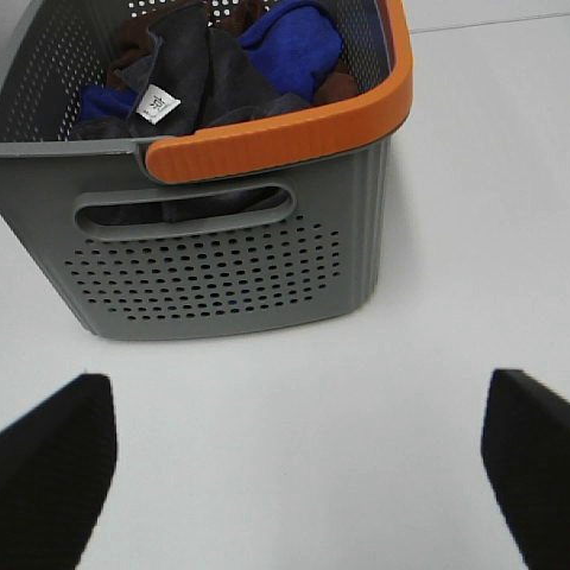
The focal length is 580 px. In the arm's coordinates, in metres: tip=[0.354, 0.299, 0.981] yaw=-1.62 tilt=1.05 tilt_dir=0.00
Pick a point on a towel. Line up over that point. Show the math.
Towel: pixel (191, 65)
Where the gripper would land: below the picture
Error right in the picture ≈ -0.093 m
Error up in the picture ≈ 0.365 m
Picture right, in the arm's axes = (cos(yaw), sin(yaw)) = (cos(-1.62), sin(-1.62)) = (-0.049, -0.999)
Picture up, in the arm's axes = (-sin(yaw), cos(yaw)) = (0.999, -0.049)
Move = error right × picture right + error up × picture up = -0.093 × (-0.049, -0.999) + 0.365 × (0.999, -0.049) = (0.369, 0.075) m
Target = tip + move = (0.354, 0.299) + (0.369, 0.075) = (0.723, 0.374) m
Distance to move = √(0.369² + 0.075²) = 0.377 m
Already lined up (within 0.02 m)? 0.377 ≥ 0.02, so no
